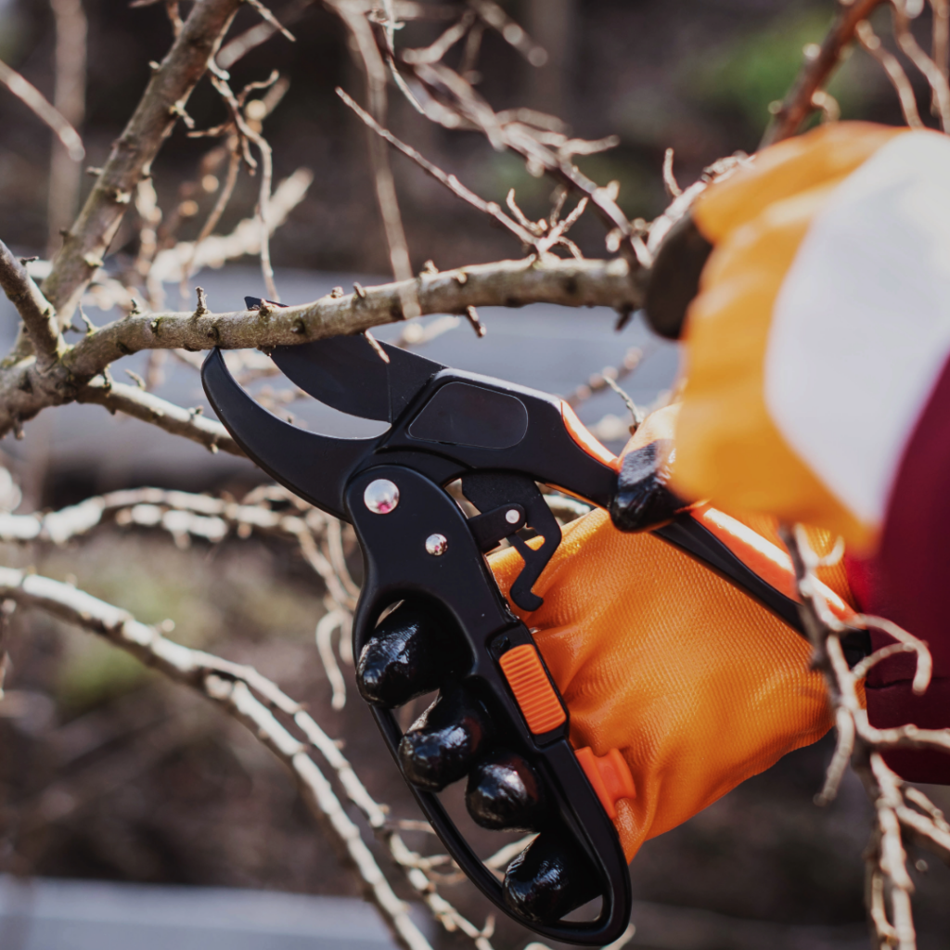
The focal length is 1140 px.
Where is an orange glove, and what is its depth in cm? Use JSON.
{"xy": [616, 686], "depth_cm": 34.7}
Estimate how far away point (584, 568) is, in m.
0.353
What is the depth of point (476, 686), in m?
0.332
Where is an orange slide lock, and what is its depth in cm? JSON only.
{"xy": [532, 688], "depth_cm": 33.1}
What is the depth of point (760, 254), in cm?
23.5
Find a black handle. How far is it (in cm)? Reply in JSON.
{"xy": [482, 674], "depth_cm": 32.8}
